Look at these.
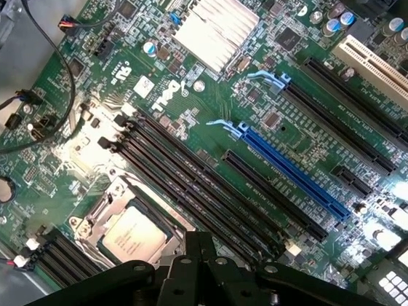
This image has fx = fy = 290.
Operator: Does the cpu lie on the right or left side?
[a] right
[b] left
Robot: b
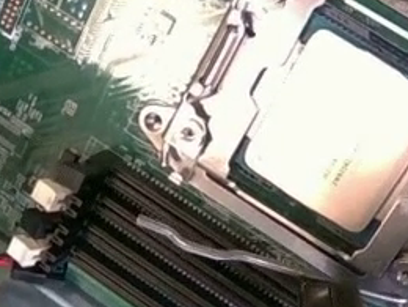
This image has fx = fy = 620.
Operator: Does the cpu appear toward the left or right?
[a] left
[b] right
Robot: b
